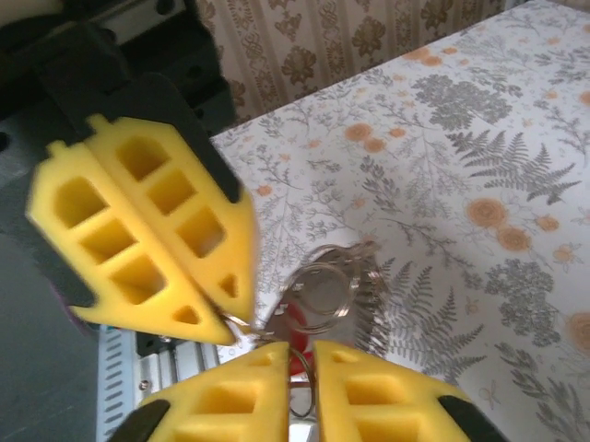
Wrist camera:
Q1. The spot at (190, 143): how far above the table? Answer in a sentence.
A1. It's 28.6 centimetres up.

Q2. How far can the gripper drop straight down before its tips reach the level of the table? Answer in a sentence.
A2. I'd estimate 24.3 centimetres.

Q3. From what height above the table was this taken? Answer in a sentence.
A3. It's 33.5 centimetres up.

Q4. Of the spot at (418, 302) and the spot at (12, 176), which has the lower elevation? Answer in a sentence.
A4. It's the spot at (418, 302).

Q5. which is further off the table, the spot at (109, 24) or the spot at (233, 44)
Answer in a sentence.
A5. It's the spot at (109, 24).

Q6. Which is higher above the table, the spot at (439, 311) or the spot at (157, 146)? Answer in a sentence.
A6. It's the spot at (157, 146).

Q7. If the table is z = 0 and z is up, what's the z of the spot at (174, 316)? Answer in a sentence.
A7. It's 26.1 centimetres up.

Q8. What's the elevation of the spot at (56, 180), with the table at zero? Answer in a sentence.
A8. It's 29.2 centimetres up.

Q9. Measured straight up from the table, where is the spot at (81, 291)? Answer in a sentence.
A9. Its height is 27.4 centimetres.

